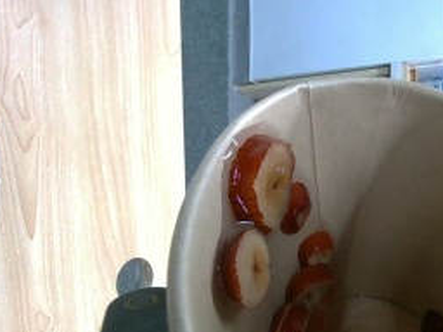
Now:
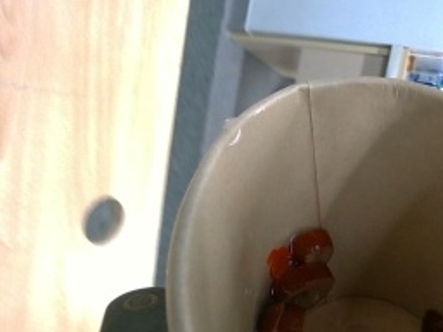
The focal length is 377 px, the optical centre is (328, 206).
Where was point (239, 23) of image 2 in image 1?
[244, 75]
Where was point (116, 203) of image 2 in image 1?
[144, 261]
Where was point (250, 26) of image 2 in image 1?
[254, 75]
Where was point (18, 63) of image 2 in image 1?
[37, 154]
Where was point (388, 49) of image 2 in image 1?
[388, 67]
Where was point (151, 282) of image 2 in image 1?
out of view
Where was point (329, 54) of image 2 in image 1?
hidden
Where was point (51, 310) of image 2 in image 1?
out of view
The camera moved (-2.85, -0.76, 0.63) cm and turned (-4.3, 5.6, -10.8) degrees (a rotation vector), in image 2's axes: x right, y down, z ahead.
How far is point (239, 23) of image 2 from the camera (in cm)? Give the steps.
Same point in image 1: (244, 75)
Lens distortion: small
With the camera's turn undone = (244, 75) rotated by (4.3, -5.6, 10.8) degrees = (232, 21)
Parallax in x = 232 − 239 = -7 px, too small to triangulate
Depth ≈ 150.4 cm
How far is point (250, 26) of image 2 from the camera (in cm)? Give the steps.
Same point in image 1: (254, 75)
Lens distortion: small
With the camera's turn undone = (254, 75) rotated by (4.3, -5.6, 10.8) degrees = (242, 23)
Parallax in x = 242 − 250 = -8 px, too small to triangulate
Depth ≈ 149.8 cm
